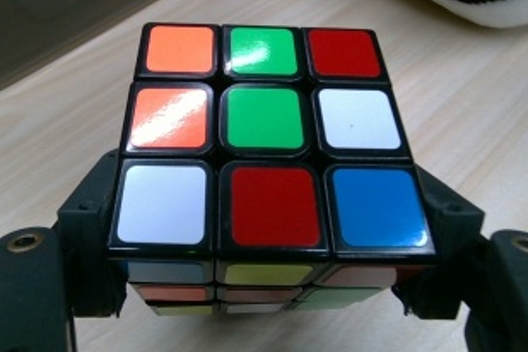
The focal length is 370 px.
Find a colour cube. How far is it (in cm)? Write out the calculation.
Location: (270, 149)
Endpoints: (120, 168), (416, 168)
Span in pixels = 416 - 120 = 296 px
Real span ≈ 5.6 cm
Depth = focal length * real span / span in pixels = 370 * 5.6 / 296 = 7.0 cm
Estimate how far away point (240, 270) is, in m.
0.066
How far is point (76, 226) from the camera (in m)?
0.068
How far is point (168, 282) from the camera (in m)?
0.074
